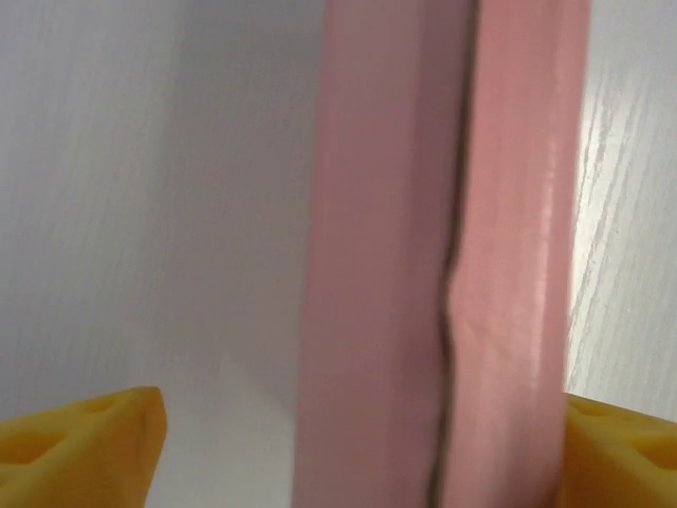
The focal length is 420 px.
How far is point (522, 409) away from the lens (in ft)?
0.22

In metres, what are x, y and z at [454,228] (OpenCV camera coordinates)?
(0.021, -0.005, 0.072)

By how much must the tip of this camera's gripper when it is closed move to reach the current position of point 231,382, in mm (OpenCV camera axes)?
(-44, 17, 74)

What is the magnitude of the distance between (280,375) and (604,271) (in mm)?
130

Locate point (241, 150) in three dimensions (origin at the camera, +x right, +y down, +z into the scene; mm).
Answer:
(-37, -41, 164)

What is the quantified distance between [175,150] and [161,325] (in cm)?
7.1

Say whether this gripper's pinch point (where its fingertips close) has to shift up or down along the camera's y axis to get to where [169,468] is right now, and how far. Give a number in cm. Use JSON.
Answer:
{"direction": "down", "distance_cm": 5.4}

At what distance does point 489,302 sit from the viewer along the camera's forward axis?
0.07 m

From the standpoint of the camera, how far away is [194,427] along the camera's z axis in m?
0.17

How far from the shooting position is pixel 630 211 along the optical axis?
15.3 cm

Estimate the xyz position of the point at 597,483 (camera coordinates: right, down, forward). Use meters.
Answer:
(0.042, 0.036, 0.065)

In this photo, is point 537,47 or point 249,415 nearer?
point 537,47

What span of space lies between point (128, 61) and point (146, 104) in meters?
0.02

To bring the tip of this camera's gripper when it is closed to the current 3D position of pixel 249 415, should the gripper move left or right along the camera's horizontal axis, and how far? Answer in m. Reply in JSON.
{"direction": "left", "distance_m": 0.037}

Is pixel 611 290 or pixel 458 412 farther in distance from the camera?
pixel 611 290

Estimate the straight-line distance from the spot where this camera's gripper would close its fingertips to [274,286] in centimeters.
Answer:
7.9

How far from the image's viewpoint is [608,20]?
0.15m

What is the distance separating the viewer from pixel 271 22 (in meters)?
0.16

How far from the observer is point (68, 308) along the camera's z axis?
0.17m

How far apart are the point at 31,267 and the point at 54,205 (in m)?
0.03

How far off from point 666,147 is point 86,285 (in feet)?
0.76

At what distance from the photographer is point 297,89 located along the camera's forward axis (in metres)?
0.16

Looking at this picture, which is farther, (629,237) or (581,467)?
(629,237)

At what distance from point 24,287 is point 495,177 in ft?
0.62

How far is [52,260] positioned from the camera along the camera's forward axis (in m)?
0.17
